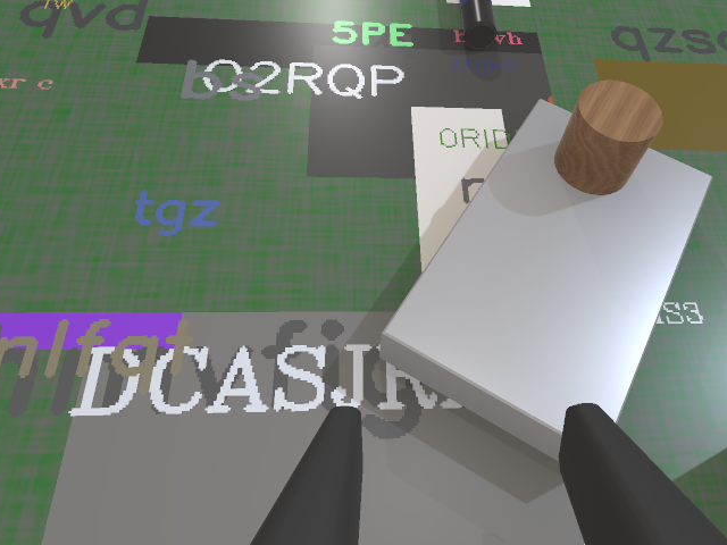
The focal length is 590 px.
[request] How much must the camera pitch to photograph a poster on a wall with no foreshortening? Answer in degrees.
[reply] Roughly 60°.
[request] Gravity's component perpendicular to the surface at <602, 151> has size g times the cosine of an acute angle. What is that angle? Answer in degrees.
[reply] Roughly 90°.
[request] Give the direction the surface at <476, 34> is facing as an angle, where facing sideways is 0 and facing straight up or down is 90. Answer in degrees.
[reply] Roughly 1°.
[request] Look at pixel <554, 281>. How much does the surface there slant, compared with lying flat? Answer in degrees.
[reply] Roughly 0°.
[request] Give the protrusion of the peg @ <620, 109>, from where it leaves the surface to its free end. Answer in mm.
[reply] Roughly 20 mm.
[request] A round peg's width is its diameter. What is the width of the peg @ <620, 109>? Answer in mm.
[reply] Roughly 20 mm.
